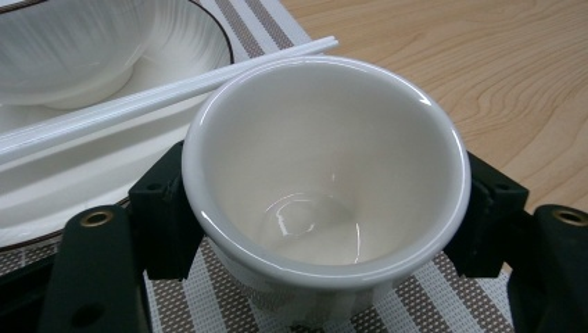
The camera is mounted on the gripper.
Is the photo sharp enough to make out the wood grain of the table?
Yes, the grain is visible
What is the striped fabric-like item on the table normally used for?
It is a placemat, used to protect the table and set out dishes for a meal.
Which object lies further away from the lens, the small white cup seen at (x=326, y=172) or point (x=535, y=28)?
Point (x=535, y=28)
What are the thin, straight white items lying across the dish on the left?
A pair of chopsticks
